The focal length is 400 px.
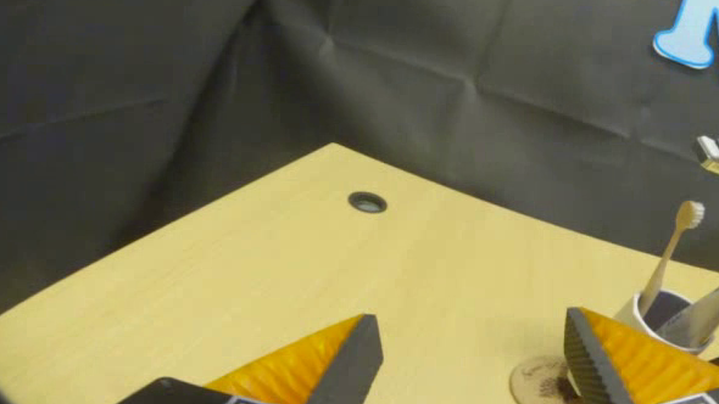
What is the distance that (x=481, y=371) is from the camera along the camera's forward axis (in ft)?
1.038

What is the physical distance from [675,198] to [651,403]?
82.7 cm

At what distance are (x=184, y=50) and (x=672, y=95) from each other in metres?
1.116

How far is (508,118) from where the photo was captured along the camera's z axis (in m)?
0.747

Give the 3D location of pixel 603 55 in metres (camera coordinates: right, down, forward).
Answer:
(0.478, -0.331, 0.613)

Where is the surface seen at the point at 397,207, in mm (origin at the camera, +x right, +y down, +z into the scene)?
(59, 10, 609)

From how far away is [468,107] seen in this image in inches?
30.54

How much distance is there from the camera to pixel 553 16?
629 mm

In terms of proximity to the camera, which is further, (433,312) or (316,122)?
(316,122)

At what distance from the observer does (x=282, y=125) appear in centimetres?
100.2

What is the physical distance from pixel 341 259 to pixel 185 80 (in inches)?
28.33

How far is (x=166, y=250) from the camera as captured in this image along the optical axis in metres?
0.400

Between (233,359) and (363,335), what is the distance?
21.3cm

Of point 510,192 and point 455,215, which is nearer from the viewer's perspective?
point 455,215

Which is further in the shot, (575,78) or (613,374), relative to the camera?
(575,78)

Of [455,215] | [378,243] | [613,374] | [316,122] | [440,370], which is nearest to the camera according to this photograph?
[613,374]

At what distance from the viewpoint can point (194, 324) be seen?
322 mm

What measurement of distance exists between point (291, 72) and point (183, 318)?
78.0 cm

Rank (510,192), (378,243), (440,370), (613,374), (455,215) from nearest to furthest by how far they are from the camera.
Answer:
(613,374)
(440,370)
(378,243)
(455,215)
(510,192)

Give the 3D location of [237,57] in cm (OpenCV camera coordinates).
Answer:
(-36.7, -42.8, 99.2)

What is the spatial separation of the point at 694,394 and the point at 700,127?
2.688 feet

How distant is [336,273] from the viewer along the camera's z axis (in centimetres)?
42.7

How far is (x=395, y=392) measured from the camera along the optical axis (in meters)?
0.288
